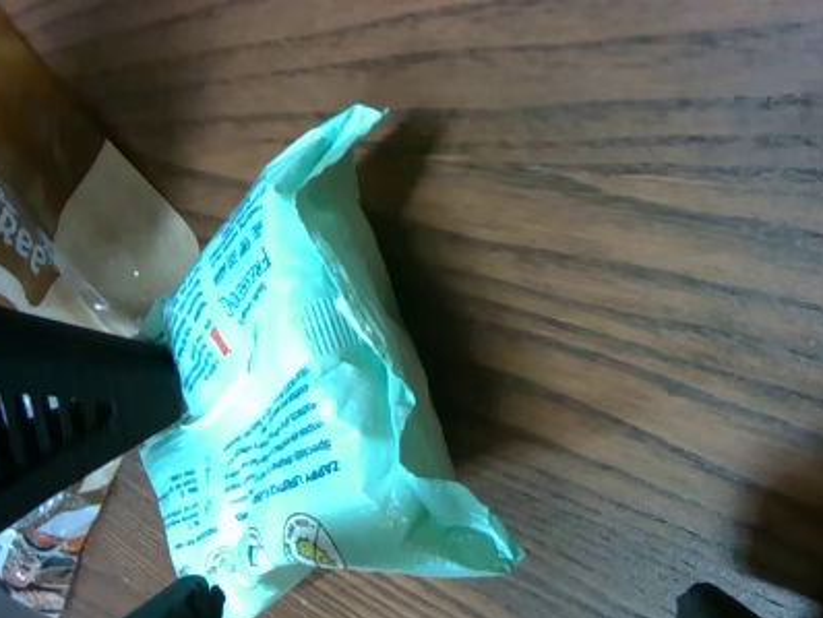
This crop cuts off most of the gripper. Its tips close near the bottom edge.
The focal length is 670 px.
In the image from the wrist camera, what shift lines the gripper up on the snack pouch at <300, 466>? Tell me briefly.

Go 2.8 cm to the left and 0.7 cm up.

State the lateral offset of the packet at <3, 207> with respect to the gripper tips. Tell me briefly.

Something like 14.1 cm to the left.

distance camera the packet at <3, 207>
Tell me briefly.

The packet at <3, 207> sits about 20.3 cm away.

Please report the up or down distance, in the wrist camera image, between the gripper's pointing line and the packet at <3, 207>. Tell me briefly.

Go 3.2 cm up.

How far away along the pointing direction is the snack pouch at <300, 466> from the gripper fingertips? Tell me briefly.

Still 2.8 cm.

